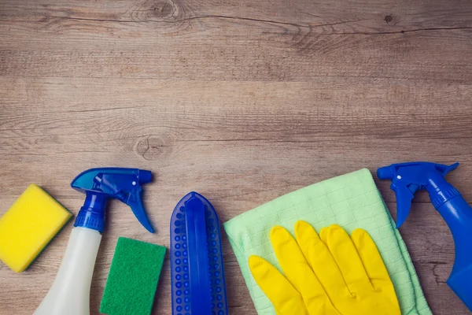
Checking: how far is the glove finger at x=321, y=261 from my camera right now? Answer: 74.6 cm
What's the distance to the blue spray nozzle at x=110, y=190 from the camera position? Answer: 76.4 cm
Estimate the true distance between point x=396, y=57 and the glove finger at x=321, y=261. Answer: 29.5 cm
